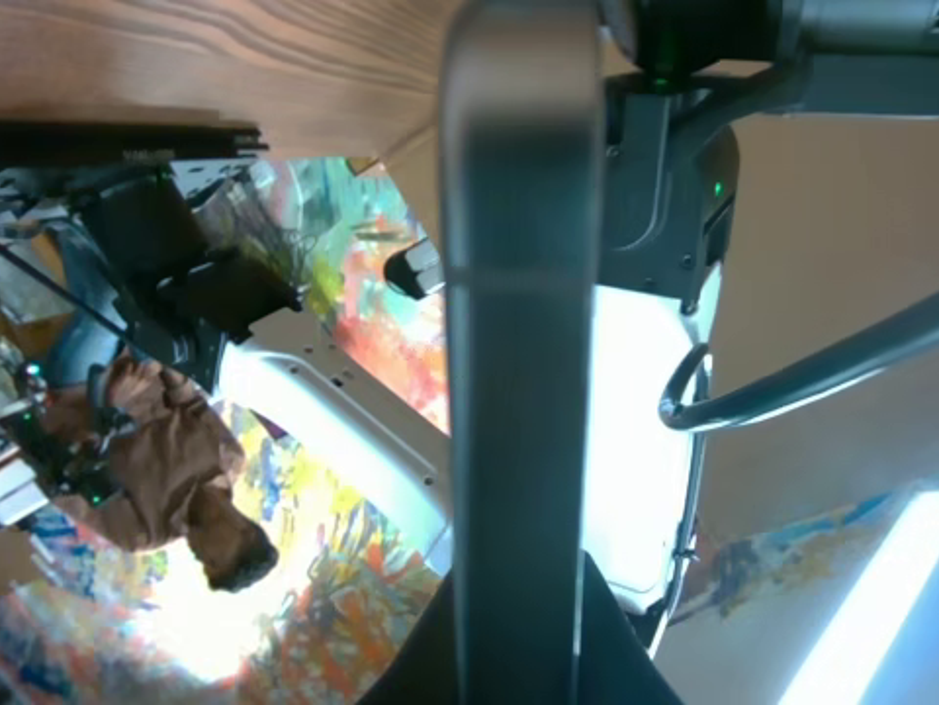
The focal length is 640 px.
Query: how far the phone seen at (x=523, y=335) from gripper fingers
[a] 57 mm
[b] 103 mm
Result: a
